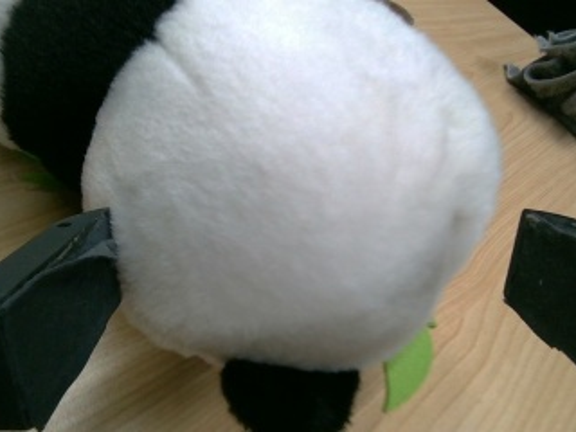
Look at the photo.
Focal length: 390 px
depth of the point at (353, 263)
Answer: 0.085 meters, roughly.
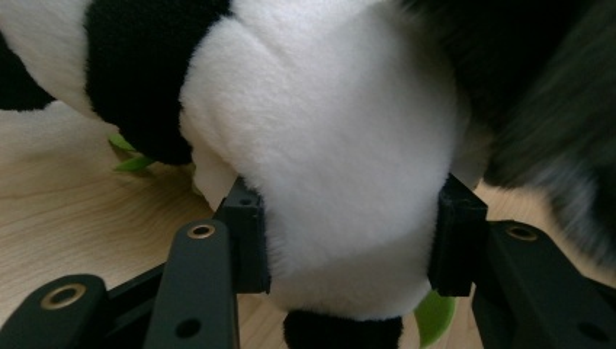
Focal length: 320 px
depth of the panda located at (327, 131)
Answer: 0.075 meters, roughly.
